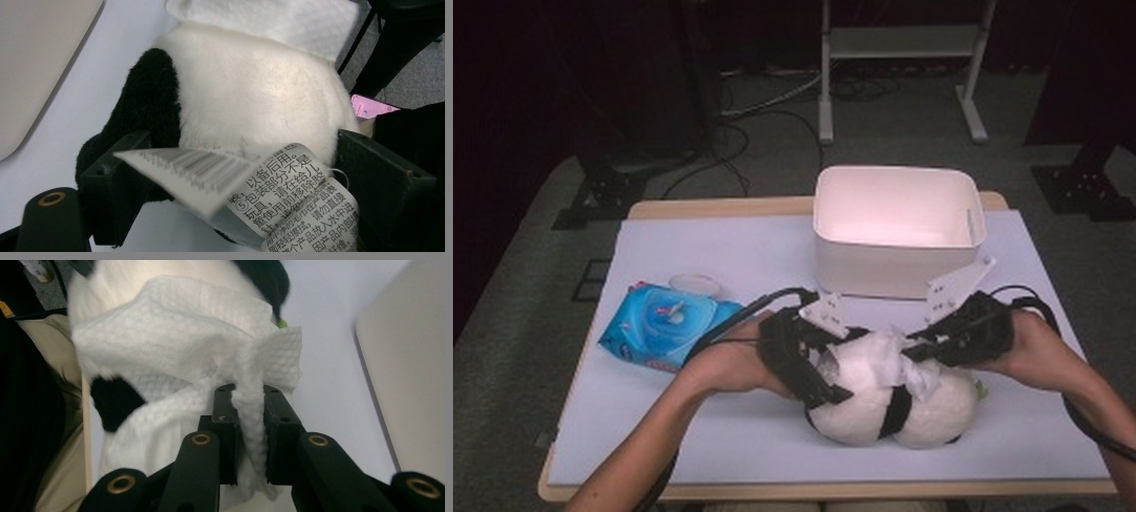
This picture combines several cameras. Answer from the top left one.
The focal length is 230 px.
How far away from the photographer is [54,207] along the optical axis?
57 mm

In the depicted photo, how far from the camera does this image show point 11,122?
200 mm

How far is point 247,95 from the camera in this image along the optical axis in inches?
4.27

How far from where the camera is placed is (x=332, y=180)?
0.073 metres

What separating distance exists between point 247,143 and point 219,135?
0.043 feet

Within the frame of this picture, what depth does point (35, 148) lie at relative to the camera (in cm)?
22.2

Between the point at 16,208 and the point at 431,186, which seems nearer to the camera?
the point at 431,186

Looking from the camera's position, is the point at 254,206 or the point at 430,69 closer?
the point at 254,206

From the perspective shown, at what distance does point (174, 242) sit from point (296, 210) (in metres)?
0.161

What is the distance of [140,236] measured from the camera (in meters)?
0.198

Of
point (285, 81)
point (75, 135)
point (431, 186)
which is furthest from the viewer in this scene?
point (75, 135)

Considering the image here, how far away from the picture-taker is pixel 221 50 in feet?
0.383

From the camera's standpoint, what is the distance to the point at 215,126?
4.20 inches

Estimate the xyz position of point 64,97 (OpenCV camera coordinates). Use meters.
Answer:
(-0.169, -0.031, 0.242)

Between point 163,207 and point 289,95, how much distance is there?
0.156 m

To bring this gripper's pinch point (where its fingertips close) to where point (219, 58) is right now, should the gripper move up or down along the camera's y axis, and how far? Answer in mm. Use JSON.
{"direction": "up", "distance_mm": 42}

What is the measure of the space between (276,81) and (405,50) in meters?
0.389

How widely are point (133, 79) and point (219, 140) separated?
45 mm

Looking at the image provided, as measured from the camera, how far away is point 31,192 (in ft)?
0.682

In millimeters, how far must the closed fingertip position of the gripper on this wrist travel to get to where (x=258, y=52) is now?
46

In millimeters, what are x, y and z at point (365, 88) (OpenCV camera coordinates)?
(303, -80, 479)

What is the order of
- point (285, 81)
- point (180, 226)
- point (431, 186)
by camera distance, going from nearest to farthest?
point (431, 186) < point (285, 81) < point (180, 226)

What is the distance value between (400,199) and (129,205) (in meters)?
0.081

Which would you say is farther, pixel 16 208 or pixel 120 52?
pixel 120 52

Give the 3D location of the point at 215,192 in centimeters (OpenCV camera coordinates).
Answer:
(-0.2, 1.8, 6.1)

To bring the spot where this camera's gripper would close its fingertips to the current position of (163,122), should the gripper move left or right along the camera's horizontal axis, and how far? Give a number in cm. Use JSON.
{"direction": "left", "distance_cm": 3.5}

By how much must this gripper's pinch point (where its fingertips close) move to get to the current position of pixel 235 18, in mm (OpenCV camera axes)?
(-3, -65, 8)
